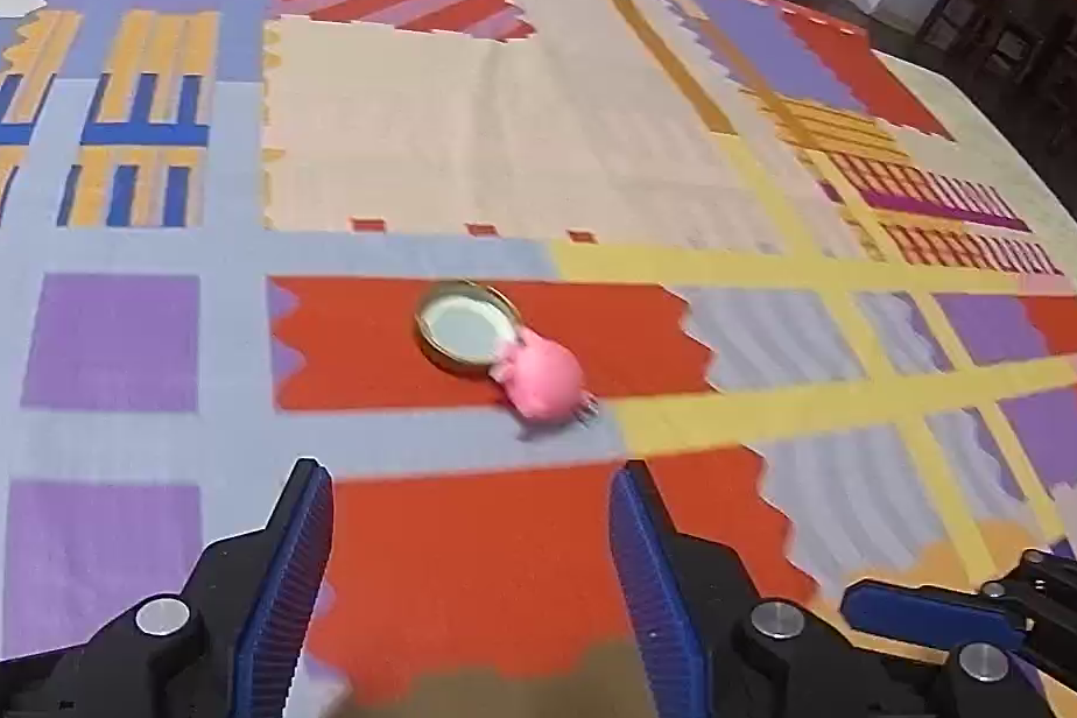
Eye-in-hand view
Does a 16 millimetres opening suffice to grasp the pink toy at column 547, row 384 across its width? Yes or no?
No.
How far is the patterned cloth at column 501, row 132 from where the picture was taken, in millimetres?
377 millimetres.
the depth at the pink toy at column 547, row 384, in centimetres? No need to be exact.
24 centimetres.
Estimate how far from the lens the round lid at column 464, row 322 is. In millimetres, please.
275 millimetres.
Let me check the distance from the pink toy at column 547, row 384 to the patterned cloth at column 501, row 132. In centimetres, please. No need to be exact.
18 centimetres.
